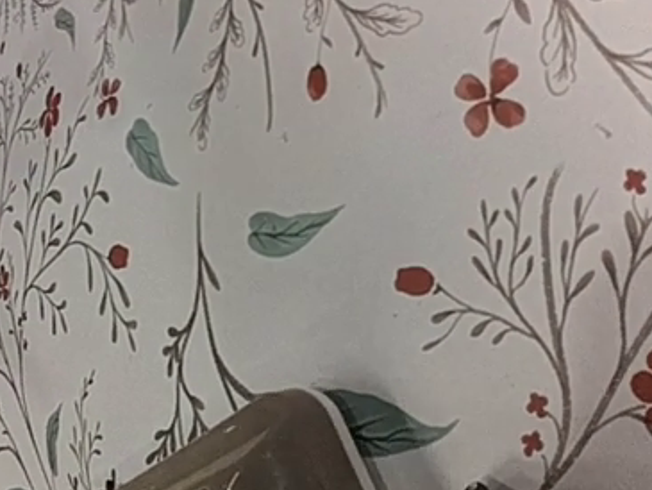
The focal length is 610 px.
- the spot at pixel (449,413) distance from lens: 10.5 cm.
- closer one (the spot at pixel (240,68), the spot at pixel (20,295)): The spot at pixel (240,68).
- the spot at pixel (74,174) range from camera: 19.8 cm.
- the spot at pixel (426,186) depth (from camera): 11.2 cm.
